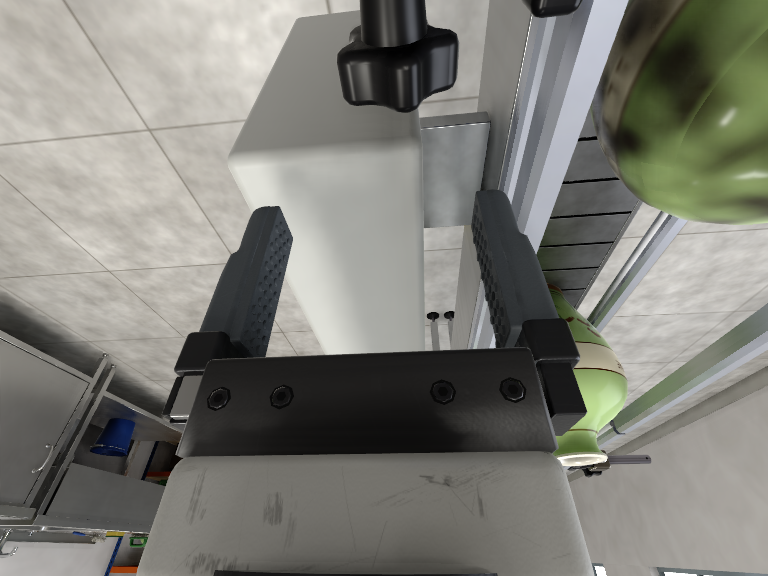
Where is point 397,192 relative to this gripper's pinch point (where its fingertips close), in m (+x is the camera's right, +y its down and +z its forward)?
(0.009, -0.019, 0.038)

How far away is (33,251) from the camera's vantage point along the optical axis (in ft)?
4.776

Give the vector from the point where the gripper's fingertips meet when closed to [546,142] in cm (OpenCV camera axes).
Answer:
(5.4, -2.0, -1.7)

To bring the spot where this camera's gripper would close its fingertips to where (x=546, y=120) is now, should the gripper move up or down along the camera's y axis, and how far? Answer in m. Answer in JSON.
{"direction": "up", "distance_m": 0.025}

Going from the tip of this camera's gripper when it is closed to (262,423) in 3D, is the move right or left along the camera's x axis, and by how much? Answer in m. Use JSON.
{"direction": "left", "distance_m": 0.021}

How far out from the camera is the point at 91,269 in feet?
5.075

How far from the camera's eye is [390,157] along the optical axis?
151 mm

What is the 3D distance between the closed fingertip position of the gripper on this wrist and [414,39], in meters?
0.055

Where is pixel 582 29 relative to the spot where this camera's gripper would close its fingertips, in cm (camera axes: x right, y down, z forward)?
(5.2, -3.8, -4.1)

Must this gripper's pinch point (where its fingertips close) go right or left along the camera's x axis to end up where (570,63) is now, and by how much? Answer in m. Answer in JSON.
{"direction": "right", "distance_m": 0.052}

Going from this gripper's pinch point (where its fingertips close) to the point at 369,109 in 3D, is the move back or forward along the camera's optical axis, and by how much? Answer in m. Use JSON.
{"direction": "forward", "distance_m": 0.039}

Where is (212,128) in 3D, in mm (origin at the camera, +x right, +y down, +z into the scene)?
(-510, -474, 1027)

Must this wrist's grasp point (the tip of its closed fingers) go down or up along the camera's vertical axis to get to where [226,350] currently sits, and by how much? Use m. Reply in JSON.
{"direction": "down", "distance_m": 0.043}

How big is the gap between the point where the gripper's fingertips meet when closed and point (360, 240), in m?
0.065

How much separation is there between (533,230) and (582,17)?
0.230 feet

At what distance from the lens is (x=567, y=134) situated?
10.7cm

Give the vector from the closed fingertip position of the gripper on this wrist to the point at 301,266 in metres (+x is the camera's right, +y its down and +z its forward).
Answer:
(-0.048, 0.014, 0.082)

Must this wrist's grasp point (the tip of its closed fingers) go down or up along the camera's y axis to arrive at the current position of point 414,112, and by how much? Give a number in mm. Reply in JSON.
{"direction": "up", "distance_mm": 56}
